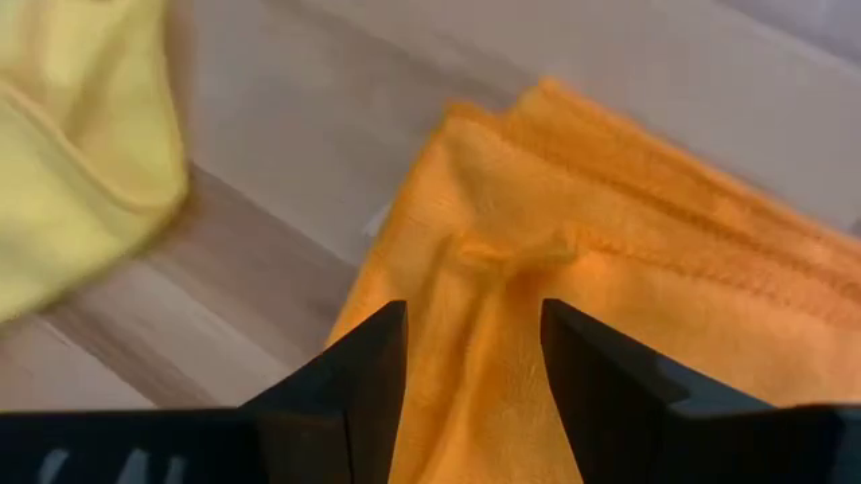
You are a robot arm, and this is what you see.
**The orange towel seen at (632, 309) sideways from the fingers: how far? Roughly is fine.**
5 cm to the right

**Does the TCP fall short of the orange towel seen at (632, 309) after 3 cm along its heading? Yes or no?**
no

